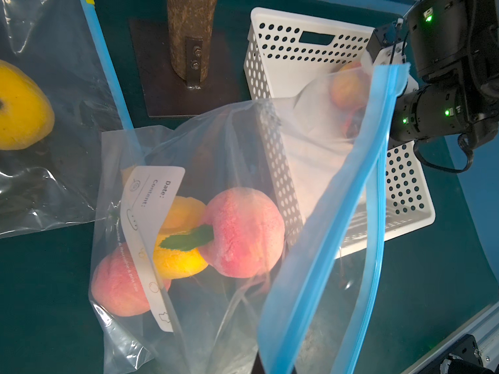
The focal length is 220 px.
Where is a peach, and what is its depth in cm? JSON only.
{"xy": [118, 293], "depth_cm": 20.6}
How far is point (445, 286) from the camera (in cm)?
46.6
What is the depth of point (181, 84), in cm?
31.7
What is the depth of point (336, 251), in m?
0.083
